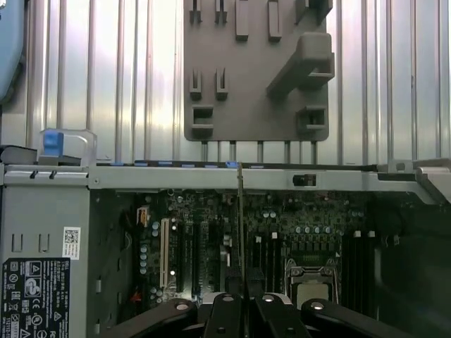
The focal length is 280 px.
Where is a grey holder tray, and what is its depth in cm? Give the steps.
Pixel: (261, 63)
Edge pixels: (184, 70), (334, 70)
Size in the image = 334 - 184 = 150 px
True size ≈ 20.1 cm
Distance from the camera = focal length × true size / size in the image = 280 × 20.1 / 150 = 37.5 cm
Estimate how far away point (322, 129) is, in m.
0.402
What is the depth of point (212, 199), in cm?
37.4
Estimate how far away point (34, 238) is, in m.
0.215
